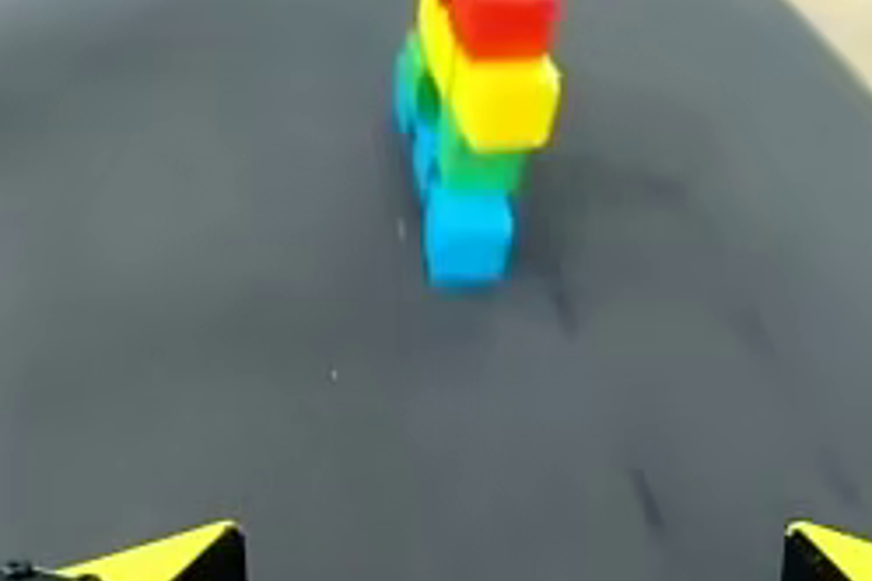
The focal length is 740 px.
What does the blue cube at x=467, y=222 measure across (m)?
0.034 m
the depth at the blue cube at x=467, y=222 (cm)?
28.8 cm
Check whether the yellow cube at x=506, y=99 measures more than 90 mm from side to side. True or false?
false
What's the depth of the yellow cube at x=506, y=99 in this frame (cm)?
25.7 cm
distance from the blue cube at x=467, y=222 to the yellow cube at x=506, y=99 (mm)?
54 mm
